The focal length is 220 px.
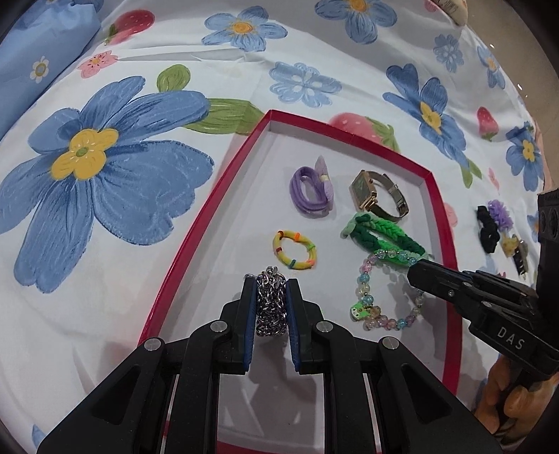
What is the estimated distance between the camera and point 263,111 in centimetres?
24.1

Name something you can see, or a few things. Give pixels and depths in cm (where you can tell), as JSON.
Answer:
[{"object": "bow", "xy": [311, 190], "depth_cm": 18.6}, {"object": "watch", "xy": [378, 195]}, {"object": "box", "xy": [195, 223], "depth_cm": 12.7}, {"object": "bead bracelet", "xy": [387, 298]}, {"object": "small ring-shaped tie", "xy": [294, 251]}, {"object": "braided band", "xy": [383, 234]}]

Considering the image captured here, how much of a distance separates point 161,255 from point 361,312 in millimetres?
144

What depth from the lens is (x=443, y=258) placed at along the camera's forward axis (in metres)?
0.167

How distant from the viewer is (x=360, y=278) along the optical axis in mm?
157

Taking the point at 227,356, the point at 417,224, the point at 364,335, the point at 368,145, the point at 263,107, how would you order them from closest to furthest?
the point at 227,356, the point at 364,335, the point at 417,224, the point at 368,145, the point at 263,107

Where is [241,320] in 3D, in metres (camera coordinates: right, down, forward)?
(-0.016, 0.038, 0.084)

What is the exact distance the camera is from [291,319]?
9.1 cm

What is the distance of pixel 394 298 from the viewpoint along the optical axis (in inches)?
5.97

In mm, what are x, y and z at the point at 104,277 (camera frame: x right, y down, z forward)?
(-113, 33, 105)

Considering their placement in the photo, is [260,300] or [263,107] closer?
[260,300]

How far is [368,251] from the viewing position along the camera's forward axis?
17.1 centimetres

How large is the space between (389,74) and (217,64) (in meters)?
0.349

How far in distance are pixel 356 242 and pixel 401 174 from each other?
0.133m

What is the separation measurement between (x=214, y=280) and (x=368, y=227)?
13.0 cm

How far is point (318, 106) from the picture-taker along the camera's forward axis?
0.896 ft

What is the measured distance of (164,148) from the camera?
6.64 inches

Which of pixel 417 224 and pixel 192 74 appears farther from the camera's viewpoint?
pixel 192 74
